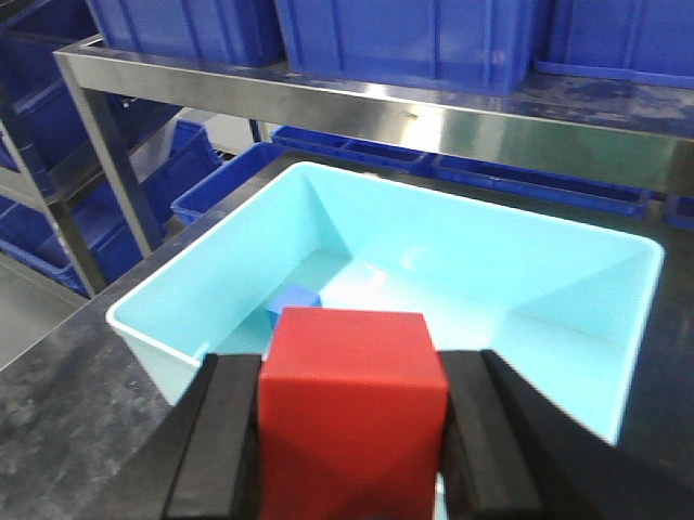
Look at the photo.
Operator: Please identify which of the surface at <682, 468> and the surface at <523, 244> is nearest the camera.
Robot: the surface at <682, 468>
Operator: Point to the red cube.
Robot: <349, 395>
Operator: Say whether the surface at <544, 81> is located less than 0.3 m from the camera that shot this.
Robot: no
